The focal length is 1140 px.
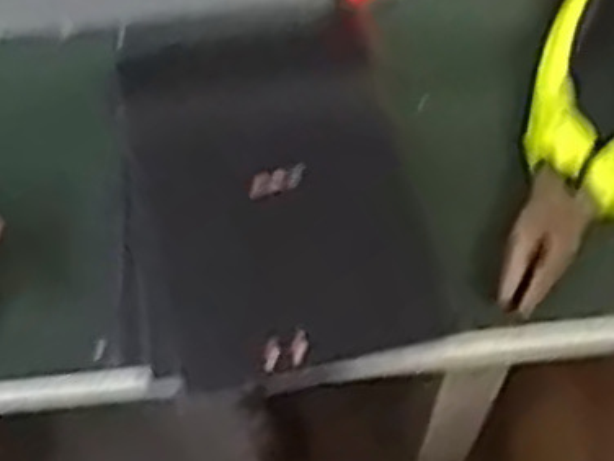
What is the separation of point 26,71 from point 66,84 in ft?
0.058

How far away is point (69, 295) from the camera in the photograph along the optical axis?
1.380 feet

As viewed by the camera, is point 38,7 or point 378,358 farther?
point 38,7

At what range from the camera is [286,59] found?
0.481m

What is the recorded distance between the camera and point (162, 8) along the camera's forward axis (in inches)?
18.34

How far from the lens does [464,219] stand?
0.445m

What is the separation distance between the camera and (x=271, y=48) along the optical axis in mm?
478

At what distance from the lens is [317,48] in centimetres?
47.8

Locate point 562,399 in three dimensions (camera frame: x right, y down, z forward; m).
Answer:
(0.201, 0.133, 0.919)

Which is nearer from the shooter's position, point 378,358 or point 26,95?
point 378,358

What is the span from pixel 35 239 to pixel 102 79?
0.081 meters

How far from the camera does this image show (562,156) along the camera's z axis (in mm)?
426

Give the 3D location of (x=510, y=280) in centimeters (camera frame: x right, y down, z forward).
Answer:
(7.2, 1.7, 41.0)

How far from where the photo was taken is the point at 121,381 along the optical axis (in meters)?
0.410

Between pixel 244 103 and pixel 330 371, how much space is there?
13.9 centimetres

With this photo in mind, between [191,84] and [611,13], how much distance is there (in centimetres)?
17.4

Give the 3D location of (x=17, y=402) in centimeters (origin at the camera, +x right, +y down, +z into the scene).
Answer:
(-10.5, 6.3, 41.1)

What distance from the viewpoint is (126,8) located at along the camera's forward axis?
0.461m

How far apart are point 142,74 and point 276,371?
0.490 ft

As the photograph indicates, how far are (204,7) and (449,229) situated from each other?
0.443ft
